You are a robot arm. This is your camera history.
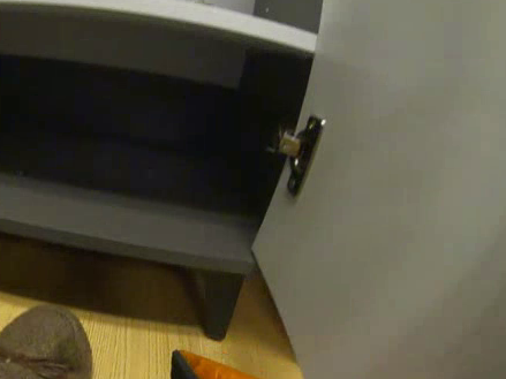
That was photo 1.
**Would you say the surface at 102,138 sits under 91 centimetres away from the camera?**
Yes

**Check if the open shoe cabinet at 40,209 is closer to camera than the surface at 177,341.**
Yes

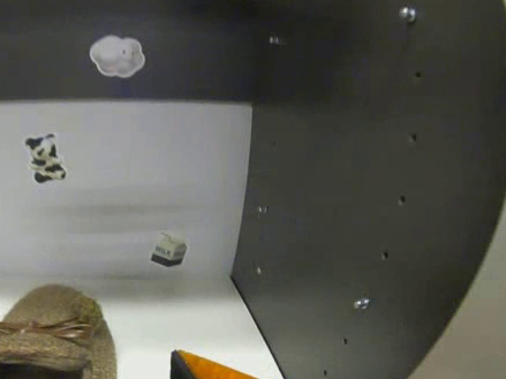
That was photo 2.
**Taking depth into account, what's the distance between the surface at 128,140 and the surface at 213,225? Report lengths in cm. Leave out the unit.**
13.5

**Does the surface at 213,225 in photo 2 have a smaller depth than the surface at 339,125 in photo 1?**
No

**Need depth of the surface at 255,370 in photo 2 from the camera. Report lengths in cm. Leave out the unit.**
26.7

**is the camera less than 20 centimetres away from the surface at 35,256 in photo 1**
No

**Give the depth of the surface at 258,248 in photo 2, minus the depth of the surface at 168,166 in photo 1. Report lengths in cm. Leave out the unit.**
-12.0

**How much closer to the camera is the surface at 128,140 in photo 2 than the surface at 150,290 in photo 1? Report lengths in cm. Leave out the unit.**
8.5

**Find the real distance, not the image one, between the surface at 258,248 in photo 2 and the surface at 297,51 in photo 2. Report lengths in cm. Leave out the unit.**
19.8

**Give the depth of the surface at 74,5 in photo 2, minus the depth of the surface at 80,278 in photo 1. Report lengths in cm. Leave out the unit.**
-11.2

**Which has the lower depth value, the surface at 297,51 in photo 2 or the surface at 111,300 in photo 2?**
surface at 297,51 in photo 2

